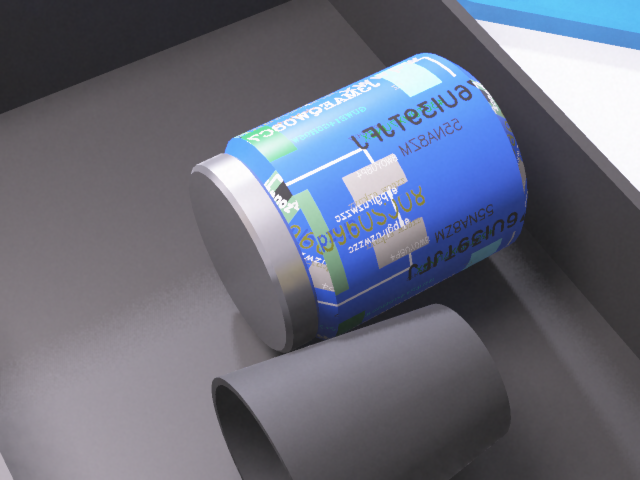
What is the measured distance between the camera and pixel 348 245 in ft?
1.395

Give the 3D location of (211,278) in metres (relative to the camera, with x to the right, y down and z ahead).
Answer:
(-0.047, 0.017, 0.504)

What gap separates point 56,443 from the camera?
0.456 m

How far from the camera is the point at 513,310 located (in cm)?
50.0

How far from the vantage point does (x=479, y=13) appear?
60.5cm

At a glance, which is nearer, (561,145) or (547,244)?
(561,145)

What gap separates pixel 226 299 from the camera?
0.498 metres

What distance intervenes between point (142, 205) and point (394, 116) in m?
0.142

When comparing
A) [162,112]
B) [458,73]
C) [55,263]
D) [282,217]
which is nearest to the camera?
[282,217]

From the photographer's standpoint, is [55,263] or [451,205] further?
[55,263]

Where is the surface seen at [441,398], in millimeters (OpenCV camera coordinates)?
(42, 55, 398)

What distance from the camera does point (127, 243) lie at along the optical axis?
0.514 meters

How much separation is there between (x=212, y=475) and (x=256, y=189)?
115 mm

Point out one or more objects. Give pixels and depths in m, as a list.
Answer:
- jar (360, 200): 0.427 m

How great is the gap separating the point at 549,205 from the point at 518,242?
0.029 metres

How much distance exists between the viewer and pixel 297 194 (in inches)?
16.61

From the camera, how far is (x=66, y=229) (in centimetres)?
51.7

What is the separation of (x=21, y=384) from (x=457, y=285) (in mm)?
190
